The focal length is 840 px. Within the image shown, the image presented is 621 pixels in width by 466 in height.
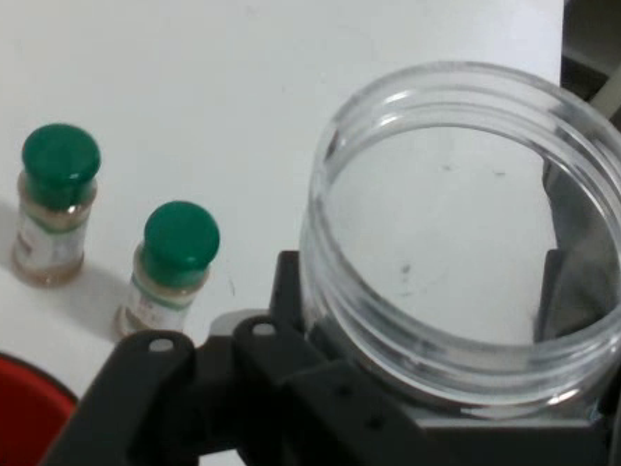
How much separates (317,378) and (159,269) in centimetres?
28.5

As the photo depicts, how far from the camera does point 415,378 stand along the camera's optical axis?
0.142 m

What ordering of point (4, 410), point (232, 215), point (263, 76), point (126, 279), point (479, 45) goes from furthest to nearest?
point (479, 45) → point (263, 76) → point (232, 215) → point (126, 279) → point (4, 410)

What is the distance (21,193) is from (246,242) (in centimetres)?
15.7

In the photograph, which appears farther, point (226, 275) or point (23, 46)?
point (23, 46)

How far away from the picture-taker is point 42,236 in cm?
42.9

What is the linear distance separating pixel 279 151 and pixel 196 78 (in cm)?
8.1

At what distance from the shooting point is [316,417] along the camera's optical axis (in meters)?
0.111

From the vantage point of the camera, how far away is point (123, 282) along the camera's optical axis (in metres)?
0.488

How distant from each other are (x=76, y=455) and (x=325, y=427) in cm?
3.2

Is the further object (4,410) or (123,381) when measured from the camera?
(4,410)

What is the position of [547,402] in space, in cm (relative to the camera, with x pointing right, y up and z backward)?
(3.9, -2.8, -14.2)

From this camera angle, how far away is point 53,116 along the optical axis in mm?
537

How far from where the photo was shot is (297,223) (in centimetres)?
55.1

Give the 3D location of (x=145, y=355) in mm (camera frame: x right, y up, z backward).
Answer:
(-27, -20, -137)

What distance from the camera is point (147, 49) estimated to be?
59.4 cm

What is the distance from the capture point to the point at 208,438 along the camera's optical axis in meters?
0.141

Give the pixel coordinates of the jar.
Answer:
[483,237]
